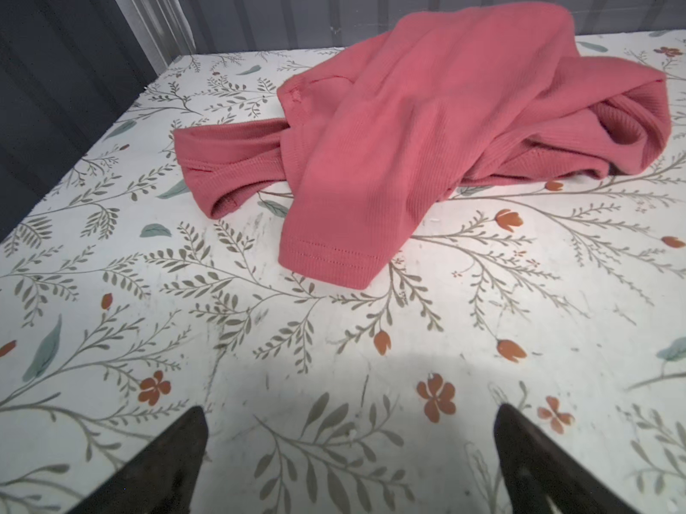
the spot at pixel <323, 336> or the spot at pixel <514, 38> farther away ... The spot at pixel <514, 38>
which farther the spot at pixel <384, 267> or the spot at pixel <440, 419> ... The spot at pixel <384, 267>
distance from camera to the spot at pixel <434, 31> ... 18 centimeters
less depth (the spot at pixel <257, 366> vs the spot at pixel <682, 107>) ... The spot at pixel <257, 366>
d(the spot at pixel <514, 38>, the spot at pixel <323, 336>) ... 20 centimeters
